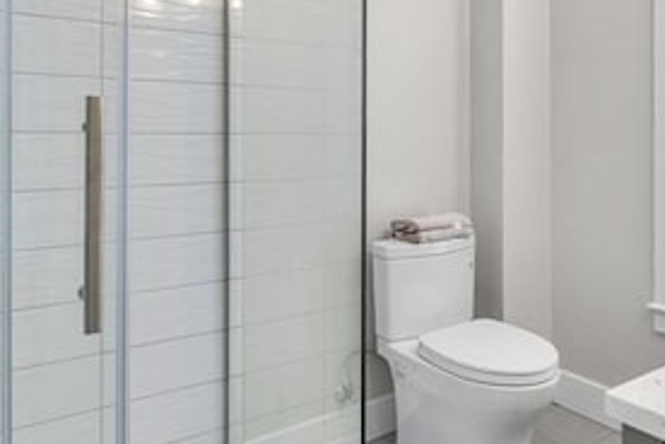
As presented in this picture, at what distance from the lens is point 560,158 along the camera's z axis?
2.45m

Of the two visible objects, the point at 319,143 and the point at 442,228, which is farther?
the point at 442,228

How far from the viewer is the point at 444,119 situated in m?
2.50

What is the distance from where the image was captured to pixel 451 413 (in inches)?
77.6

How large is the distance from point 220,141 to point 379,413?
1.14 m

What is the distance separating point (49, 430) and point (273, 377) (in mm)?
516

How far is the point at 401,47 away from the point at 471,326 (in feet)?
3.48

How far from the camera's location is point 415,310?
7.28ft

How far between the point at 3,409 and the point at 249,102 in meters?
0.95

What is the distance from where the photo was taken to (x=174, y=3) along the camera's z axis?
1971 mm

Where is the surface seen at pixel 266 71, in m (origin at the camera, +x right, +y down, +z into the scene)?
(-0.16, -0.42, 1.87)

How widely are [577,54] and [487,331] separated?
3.71ft

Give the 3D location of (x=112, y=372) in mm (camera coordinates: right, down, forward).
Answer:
(-450, 321, 1623)

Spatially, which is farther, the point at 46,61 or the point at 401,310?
the point at 401,310

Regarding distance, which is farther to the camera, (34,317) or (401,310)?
(401,310)

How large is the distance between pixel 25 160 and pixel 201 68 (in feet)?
2.05

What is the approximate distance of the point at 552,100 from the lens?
8.07ft

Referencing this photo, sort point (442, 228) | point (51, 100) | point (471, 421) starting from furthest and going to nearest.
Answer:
1. point (442, 228)
2. point (471, 421)
3. point (51, 100)

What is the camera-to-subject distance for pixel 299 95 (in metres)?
1.71

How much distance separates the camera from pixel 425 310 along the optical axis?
2.23 m

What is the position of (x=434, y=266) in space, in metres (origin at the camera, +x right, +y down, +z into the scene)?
(0.37, 0.15, 2.23)

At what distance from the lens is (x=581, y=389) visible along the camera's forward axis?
7.90 ft

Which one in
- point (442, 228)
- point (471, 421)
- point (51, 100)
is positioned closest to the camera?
point (51, 100)
